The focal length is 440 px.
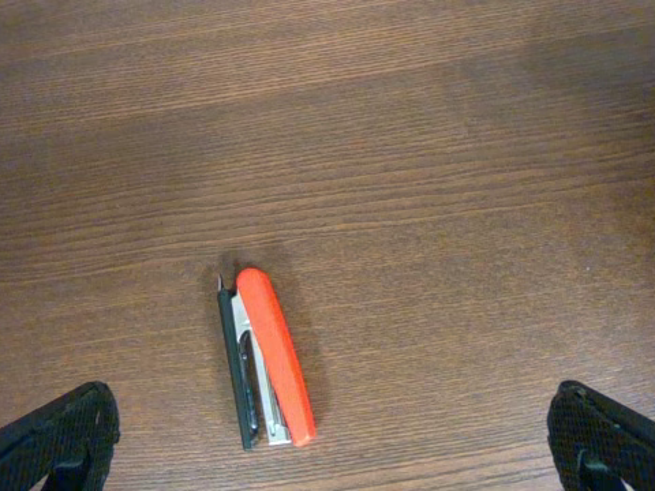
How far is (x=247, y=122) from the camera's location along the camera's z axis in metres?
0.303

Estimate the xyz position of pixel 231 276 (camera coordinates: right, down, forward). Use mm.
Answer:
(-61, 20, 286)

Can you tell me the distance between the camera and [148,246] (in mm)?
297

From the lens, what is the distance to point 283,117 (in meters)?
0.300

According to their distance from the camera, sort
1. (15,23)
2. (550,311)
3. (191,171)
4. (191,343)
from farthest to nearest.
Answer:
1. (15,23)
2. (191,171)
3. (191,343)
4. (550,311)

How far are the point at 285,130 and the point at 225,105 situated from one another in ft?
0.156

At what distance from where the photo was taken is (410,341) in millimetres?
264

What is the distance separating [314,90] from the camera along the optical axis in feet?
0.987

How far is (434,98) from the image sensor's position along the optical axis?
0.288 meters

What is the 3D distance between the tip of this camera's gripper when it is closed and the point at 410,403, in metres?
0.179

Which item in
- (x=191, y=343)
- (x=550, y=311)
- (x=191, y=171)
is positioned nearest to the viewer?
(x=550, y=311)

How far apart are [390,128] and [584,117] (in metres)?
0.121

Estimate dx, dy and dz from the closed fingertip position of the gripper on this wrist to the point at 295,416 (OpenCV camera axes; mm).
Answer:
(-19, 61, 151)

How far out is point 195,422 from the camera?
272 millimetres

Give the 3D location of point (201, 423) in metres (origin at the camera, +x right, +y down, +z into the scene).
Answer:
(-0.077, 0.109, 0.272)

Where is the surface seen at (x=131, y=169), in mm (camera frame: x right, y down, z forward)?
(-135, -52, 309)

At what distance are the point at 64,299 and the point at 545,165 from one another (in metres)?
0.323

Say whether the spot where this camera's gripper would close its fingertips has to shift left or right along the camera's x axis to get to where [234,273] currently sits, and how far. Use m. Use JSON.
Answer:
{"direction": "left", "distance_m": 0.061}

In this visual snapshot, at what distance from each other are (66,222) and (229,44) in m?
0.169

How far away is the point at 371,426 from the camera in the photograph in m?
0.258

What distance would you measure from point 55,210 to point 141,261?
0.076 metres

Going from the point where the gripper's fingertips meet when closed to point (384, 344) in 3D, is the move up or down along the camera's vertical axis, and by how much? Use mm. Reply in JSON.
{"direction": "down", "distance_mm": 25}

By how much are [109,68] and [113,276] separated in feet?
0.503

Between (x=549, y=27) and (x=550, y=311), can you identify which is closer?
(x=550, y=311)

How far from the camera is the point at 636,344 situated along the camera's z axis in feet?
0.808

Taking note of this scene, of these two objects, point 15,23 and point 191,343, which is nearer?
point 191,343
